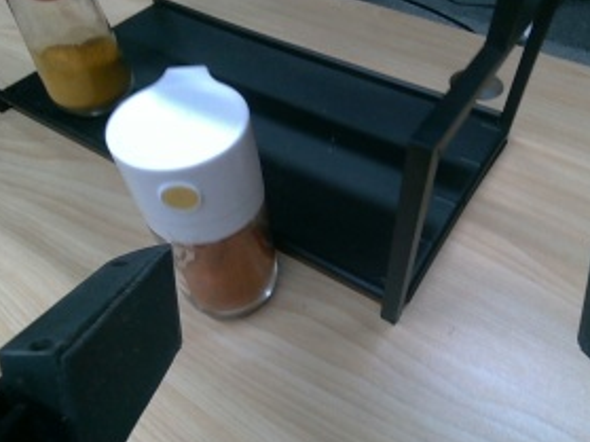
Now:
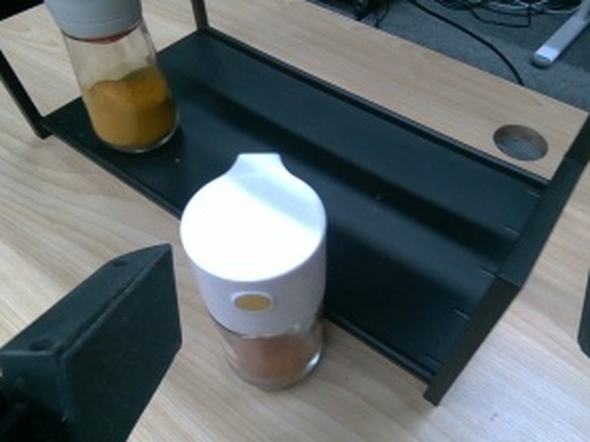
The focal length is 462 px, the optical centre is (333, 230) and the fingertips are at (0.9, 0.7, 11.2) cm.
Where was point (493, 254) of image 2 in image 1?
[448, 183]
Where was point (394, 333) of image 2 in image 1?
[347, 257]
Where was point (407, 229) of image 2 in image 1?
[361, 166]
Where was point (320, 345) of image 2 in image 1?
[273, 273]
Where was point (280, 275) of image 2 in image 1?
[202, 163]
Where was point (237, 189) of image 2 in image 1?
[164, 97]
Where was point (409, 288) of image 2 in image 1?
[363, 217]
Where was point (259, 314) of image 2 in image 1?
[189, 213]
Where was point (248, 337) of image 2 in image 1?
[185, 244]
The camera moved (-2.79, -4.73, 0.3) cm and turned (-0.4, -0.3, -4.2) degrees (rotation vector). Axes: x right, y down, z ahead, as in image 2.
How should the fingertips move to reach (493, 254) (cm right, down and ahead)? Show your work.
Same point in image 1: (448, 183)
Lens distortion: small
With the camera's turn undone = (448, 183) rotated by (0.4, 0.3, 4.2) degrees = (454, 188)
Parallax in y = 188 - 254 = -66 px
Pixels from centre = 188 - 230 = -42 px
Depth = (focal length × move down - pixels from centre × move ahead) / parallax = (462 × (-4.73) - (-42) × 0.3) / (-66) = (-2185.26 - (-12.6)) / (-66) = -2172.66 / (-66) = 32.9 cm
Right of the camera = (x - centre x) × depth / focal length = (493 - 333) × 32.9 / 462 = 11.4 cm
Down from the camera = (y - centre y) × depth / focal length = (254 - 230) × 32.9 / 462 = 1.7 cm
From the fingertips = (right, down, depth) - fingertips = (11.4, 1.7, 32.9) - (0.9, 0.7, 11.2) = (10.5, 1.0, 21.7) cm
Between the fingers? no
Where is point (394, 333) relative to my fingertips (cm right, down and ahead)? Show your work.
Same point in image 1: (347, 257)
Lens distortion: small
With the camera's turn undone = (347, 257) rotated by (0.4, 0.3, 4.2) degrees = (348, 255)
Parallax in y = 255 - 333 = -78 px
Pixels from centre = 255 - 230 = 25 px
Depth = (focal length × move down - pixels from centre × move ahead) / parallax = (462 × (-4.73) - 25 × 0.3) / (-78) = (-2185.26 - 7.5) / (-78) = -2192.76 / (-78) = 28.1 cm
Right of the camera = (x - centre x) × depth / focal length = (394 - 333) × 28.1 / 462 = 3.7 cm
Down from the camera = (y - centre y) × depth / focal length = (333 - 230) × 28.1 / 462 = 6.3 cm
From the fingertips = (right, down, depth) - fingertips = (3.7, 6.3, 28.1) - (0.9, 0.7, 11.2) = (2.8, 5.6, 16.9) cm
Between the fingers? no
